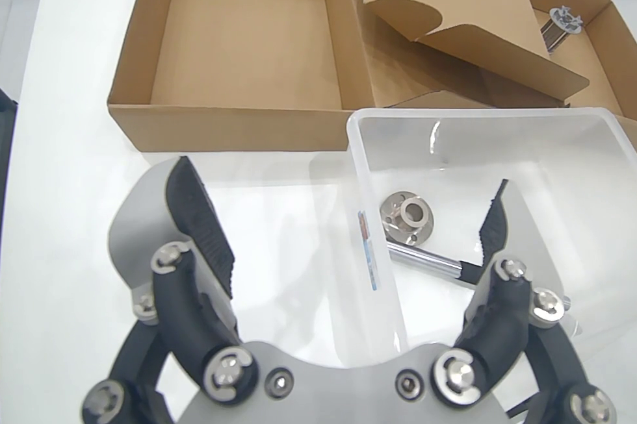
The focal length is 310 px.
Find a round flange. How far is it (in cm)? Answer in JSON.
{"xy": [405, 215], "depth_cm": 31.6}
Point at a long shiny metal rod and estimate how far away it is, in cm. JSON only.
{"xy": [417, 258], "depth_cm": 30.1}
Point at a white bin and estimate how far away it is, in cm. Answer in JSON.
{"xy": [623, 260], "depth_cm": 30.5}
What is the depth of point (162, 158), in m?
0.305
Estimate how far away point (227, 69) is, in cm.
36.3
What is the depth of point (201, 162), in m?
0.309
